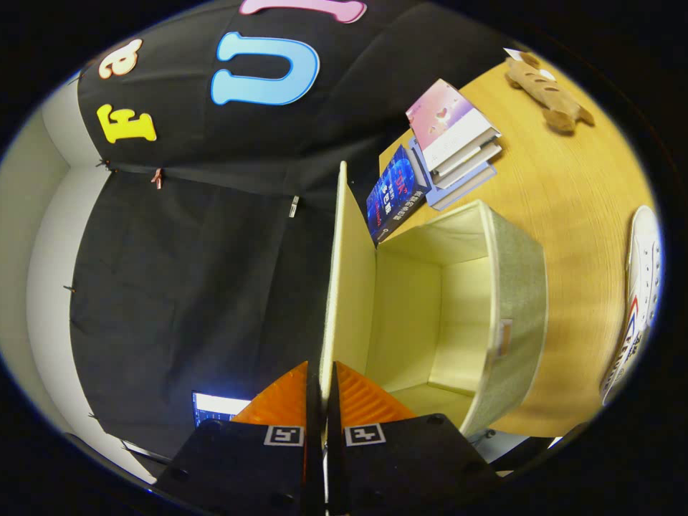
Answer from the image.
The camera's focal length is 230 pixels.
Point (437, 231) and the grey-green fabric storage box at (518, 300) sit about 143 mm from each other.
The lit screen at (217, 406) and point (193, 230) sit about 868 mm from each other.
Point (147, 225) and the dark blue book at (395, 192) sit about 1054 mm from each other.
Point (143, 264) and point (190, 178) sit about 528 mm from each other.
